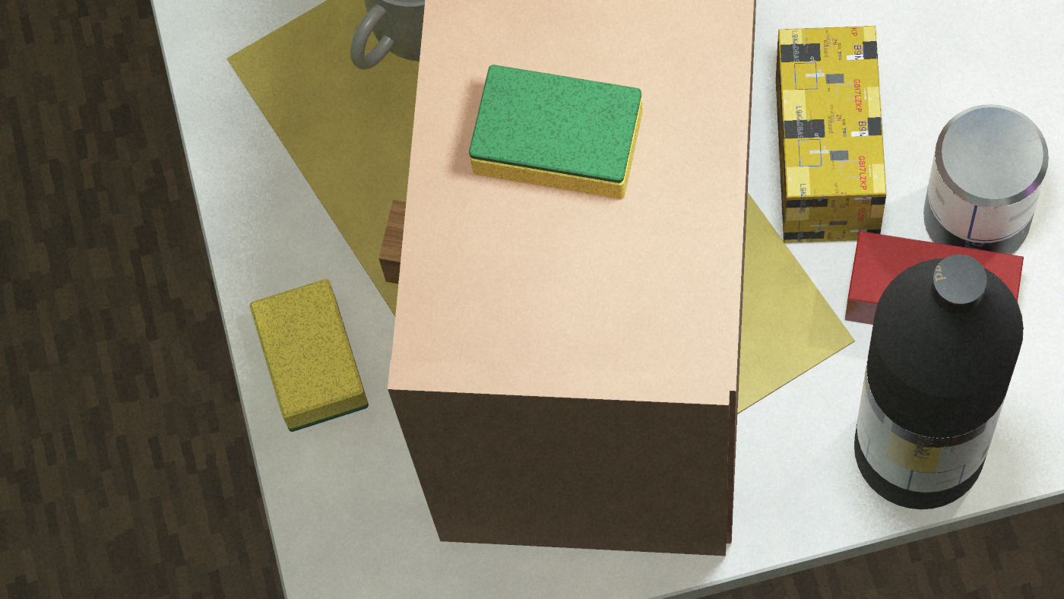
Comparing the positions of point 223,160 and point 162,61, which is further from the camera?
point 162,61

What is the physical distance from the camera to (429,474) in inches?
64.98

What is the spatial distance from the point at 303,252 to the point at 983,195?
47.5 cm

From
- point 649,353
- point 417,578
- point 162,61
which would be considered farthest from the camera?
point 162,61

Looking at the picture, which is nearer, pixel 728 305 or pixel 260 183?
pixel 728 305

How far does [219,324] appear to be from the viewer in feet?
8.975

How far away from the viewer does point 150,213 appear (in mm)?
2784

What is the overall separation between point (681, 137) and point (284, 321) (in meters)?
0.394

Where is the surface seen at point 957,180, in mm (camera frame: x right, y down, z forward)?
(279, -78, 1748)

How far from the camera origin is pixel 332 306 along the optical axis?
182.6 cm

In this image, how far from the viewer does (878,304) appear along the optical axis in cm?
158.9

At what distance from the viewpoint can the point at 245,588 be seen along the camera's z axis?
263.4 centimetres

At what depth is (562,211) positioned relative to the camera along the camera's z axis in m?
1.533

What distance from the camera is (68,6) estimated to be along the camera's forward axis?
287.8 cm

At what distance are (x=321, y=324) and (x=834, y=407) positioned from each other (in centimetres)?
35.4

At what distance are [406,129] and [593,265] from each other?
416 mm

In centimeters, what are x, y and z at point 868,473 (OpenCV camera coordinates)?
(22.3, 11.6, 177.6)
